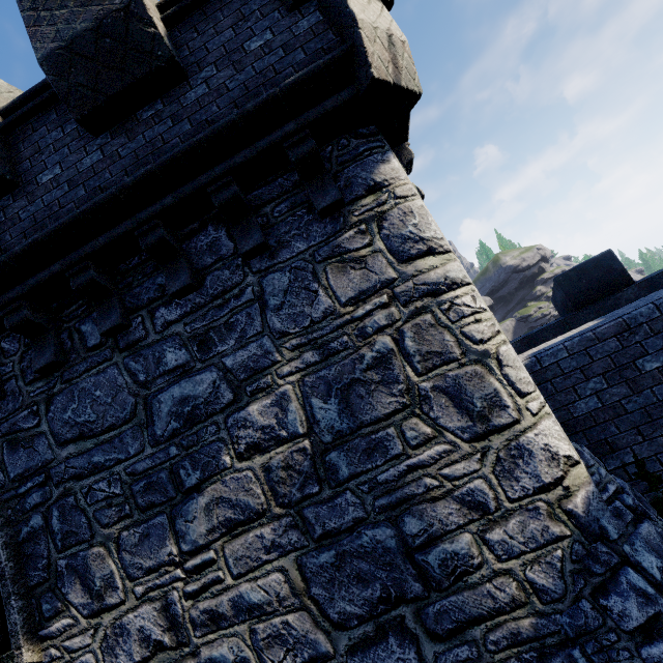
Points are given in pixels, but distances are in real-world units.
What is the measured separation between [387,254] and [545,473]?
2672 mm

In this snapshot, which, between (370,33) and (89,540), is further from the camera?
(89,540)

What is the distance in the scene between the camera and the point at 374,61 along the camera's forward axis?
11.3 ft

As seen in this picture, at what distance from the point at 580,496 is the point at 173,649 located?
4452 mm

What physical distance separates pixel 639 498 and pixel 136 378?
18.5 ft

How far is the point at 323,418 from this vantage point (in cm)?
358

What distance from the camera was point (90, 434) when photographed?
4.05m

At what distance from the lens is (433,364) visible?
3451 millimetres

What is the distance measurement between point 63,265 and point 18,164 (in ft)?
5.08

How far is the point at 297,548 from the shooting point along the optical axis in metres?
3.46

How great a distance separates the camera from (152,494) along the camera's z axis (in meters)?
3.81

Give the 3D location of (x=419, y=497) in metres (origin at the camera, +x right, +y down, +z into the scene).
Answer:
(0.87, 1.66, 3.31)

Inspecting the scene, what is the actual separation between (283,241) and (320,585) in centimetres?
372

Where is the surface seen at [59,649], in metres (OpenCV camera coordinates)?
(-3.09, 3.61, 3.77)

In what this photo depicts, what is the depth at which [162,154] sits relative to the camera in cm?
380

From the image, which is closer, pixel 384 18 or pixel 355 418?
pixel 355 418

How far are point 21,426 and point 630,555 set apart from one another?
22.2ft

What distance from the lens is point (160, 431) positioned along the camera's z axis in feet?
12.8

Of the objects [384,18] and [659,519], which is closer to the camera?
[659,519]

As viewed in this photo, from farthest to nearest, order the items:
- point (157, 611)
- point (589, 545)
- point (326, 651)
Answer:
point (157, 611)
point (326, 651)
point (589, 545)

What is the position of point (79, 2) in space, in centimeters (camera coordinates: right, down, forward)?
(-275, -359, 362)

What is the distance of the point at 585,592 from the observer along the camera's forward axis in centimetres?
296

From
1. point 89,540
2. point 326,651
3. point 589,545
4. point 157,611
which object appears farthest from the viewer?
point 89,540
